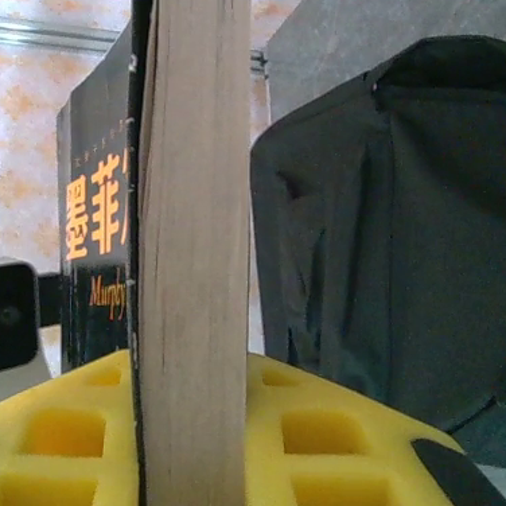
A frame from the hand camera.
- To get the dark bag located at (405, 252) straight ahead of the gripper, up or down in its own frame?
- down
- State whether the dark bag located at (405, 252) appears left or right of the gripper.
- right
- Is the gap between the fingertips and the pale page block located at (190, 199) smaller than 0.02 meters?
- no
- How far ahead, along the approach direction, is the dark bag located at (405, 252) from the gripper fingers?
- 247 millimeters
